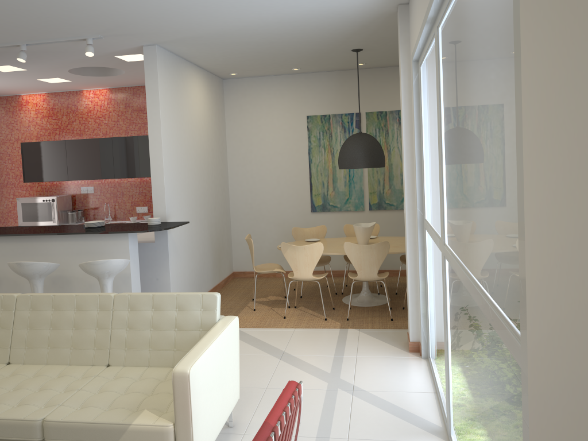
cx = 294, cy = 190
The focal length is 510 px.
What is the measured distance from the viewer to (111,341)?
360cm

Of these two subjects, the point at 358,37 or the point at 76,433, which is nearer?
the point at 76,433

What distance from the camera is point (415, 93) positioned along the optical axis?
4445 millimetres

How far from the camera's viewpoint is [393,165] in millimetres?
7713

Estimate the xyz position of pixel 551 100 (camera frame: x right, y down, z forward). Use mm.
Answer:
(491, -172, 969)

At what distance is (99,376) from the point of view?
3405mm

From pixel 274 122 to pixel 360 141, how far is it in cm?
212

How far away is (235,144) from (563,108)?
7.37m

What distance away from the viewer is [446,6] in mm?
2671

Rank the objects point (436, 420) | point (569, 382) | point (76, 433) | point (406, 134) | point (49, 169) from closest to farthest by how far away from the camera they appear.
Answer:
point (569, 382) < point (76, 433) < point (436, 420) < point (406, 134) < point (49, 169)

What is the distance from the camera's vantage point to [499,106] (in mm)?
1645

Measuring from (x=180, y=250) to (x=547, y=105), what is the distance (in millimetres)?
5504

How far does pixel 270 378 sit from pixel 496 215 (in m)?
3.11

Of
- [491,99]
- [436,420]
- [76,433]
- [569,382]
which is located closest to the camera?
[569,382]

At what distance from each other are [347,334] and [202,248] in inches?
97.6

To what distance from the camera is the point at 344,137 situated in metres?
7.81

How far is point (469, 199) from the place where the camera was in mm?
2260

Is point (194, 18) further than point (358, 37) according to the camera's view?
No

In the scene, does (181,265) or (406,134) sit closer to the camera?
(406,134)

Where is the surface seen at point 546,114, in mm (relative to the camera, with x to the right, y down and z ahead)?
(497, -149, 998)

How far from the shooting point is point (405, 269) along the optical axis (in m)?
7.80

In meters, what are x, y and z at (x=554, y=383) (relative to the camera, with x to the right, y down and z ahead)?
(0.52, 0.38, 1.01)

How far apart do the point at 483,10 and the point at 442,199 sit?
59.3 inches
